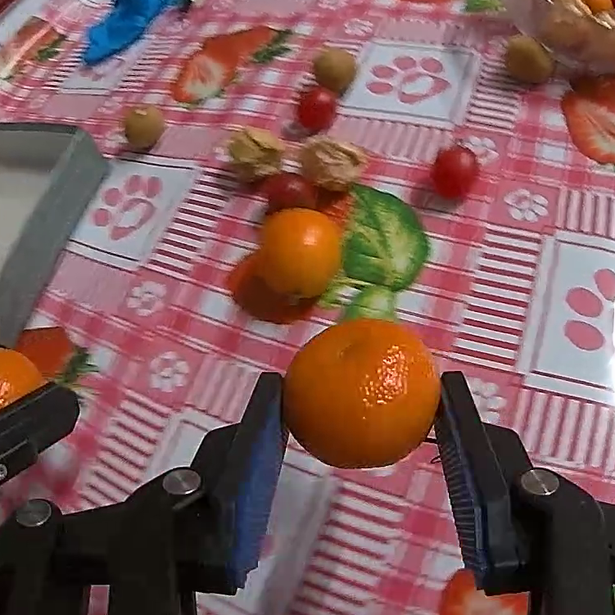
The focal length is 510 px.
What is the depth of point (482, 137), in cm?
24.6
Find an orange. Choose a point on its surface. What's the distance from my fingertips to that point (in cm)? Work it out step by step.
Where the fingertips would meet: pixel (365, 394), depth ≈ 12.9 cm
Orange: pixel (363, 385), depth ≈ 10.6 cm
Ahead = object depth − fingertip depth = 10.6 − 12.9 = -2.3 cm
Right of the fingertips ≈ -0.1 cm
Down from the fingertips ≈ -0.9 cm
Distance = √(ahead² + right² + down²) = √((-2.3)² + (-0.1)² + (-0.9)²) = 2.5 cm
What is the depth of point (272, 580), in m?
0.154
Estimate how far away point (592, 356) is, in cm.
18.0
